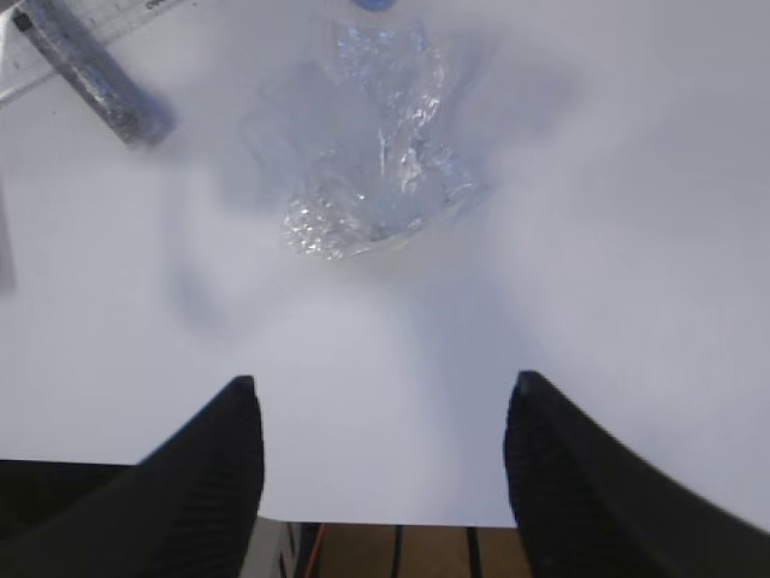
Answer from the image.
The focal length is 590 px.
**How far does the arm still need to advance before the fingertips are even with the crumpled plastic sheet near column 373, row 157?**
10.6 cm.

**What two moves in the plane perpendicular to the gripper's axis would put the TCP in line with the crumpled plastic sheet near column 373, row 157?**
0.1 cm to the left / 2.2 cm up.

